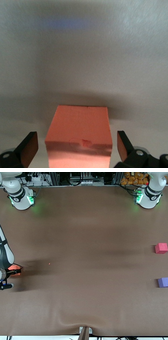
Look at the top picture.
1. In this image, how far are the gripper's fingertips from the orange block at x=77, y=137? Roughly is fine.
The orange block at x=77, y=137 is 0.04 m away.
